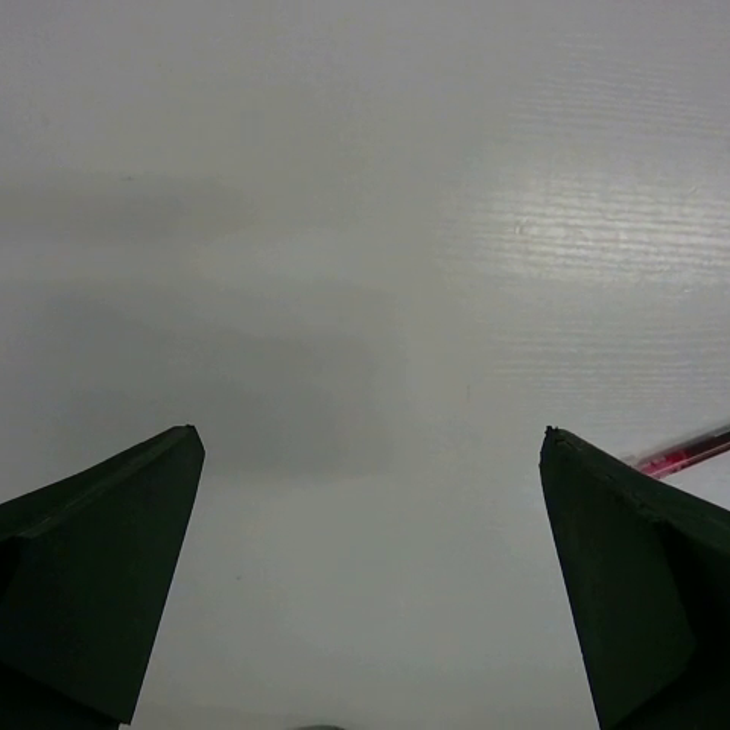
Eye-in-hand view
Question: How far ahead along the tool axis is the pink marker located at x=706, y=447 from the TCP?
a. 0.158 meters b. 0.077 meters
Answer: b. 0.077 meters

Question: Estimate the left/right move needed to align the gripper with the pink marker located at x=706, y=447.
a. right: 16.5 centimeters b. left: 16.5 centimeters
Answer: a. right: 16.5 centimeters

